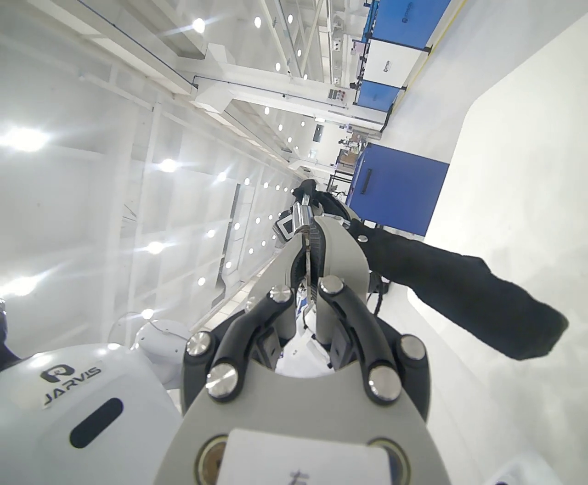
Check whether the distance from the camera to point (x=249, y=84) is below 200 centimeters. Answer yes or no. No
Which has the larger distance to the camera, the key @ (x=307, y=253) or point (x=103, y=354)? point (x=103, y=354)
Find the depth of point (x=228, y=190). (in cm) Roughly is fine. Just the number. 496
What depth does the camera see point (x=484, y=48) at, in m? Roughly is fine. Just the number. 1.84
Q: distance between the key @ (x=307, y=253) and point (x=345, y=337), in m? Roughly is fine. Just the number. 0.05
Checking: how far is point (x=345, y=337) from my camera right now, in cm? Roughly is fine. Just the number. 8
